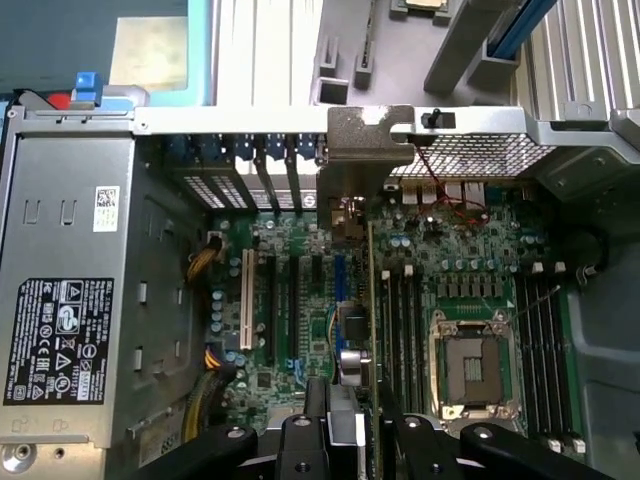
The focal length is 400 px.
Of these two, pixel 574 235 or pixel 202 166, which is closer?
pixel 202 166

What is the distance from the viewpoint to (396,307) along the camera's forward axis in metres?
0.35

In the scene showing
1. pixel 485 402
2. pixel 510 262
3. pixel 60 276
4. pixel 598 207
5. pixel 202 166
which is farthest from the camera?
pixel 510 262

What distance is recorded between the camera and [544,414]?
332 mm

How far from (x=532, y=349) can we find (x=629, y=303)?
8.7 centimetres

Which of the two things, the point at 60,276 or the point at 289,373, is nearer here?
the point at 60,276

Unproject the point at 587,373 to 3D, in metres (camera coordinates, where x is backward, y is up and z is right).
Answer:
(-0.330, -0.110, 0.228)

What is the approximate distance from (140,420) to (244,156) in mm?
171

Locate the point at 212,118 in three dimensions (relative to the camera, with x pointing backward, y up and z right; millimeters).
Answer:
(-220, 71, -60)

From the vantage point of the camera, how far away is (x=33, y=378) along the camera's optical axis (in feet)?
0.65

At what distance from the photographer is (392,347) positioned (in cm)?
34.3

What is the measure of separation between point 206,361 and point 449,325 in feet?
0.68

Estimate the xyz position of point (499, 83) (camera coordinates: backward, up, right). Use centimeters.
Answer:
(-40.4, 16.7, 18.7)

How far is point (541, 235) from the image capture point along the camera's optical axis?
1.191 feet

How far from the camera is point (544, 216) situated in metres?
0.37

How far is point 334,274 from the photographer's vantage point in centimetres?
35.3

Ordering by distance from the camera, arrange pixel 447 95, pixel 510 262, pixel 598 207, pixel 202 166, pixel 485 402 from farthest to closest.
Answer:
1. pixel 447 95
2. pixel 510 262
3. pixel 485 402
4. pixel 598 207
5. pixel 202 166

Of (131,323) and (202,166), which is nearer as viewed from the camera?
(131,323)

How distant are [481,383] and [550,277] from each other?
0.372ft

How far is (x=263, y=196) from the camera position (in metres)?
0.33

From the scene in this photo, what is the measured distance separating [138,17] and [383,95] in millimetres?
258

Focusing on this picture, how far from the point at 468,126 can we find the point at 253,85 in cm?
26.7

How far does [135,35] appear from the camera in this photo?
383 mm
